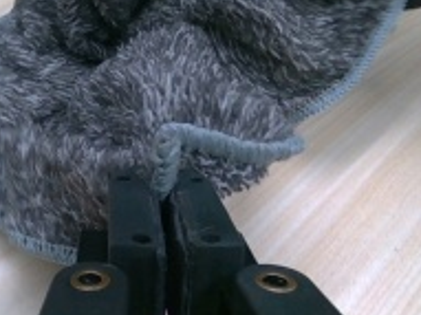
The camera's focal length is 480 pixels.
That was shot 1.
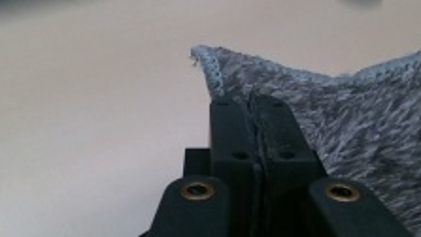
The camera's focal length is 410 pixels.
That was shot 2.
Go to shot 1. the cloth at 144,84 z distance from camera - 150mm.
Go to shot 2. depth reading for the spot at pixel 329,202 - 70mm.
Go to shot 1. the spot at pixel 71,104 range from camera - 161mm.
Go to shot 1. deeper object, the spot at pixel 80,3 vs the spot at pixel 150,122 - The spot at pixel 80,3.
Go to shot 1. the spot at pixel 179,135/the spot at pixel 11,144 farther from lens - The spot at pixel 11,144.
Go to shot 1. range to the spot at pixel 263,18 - 180mm.
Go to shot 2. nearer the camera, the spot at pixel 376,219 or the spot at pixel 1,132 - The spot at pixel 376,219.
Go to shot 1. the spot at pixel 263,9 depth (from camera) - 180mm.
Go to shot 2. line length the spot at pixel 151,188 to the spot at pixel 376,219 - 203mm.
